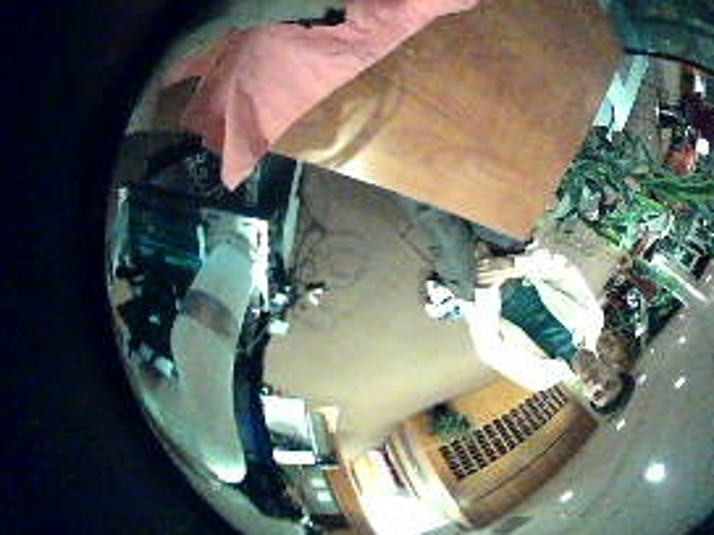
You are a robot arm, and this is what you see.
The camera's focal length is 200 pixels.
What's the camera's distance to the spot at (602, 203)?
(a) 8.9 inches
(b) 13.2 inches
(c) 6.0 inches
b
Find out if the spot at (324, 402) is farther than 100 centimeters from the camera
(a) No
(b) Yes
b
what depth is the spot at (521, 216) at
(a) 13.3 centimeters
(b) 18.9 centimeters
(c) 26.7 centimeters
c
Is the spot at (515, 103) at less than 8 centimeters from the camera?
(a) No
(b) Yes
a
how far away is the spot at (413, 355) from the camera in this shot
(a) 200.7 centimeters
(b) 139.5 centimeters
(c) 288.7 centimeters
a
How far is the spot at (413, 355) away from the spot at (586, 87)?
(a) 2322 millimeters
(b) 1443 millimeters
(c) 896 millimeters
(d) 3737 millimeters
a
